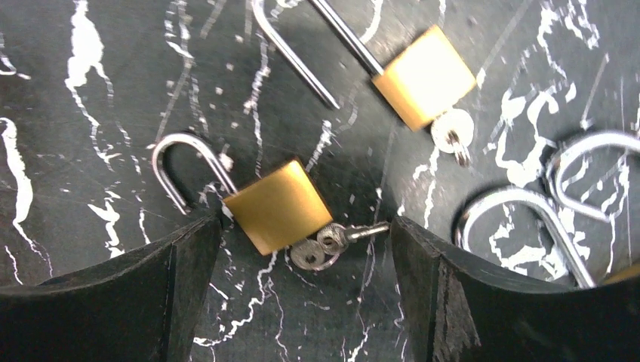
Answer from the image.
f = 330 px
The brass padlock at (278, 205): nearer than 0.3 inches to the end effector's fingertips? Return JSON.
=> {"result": false}
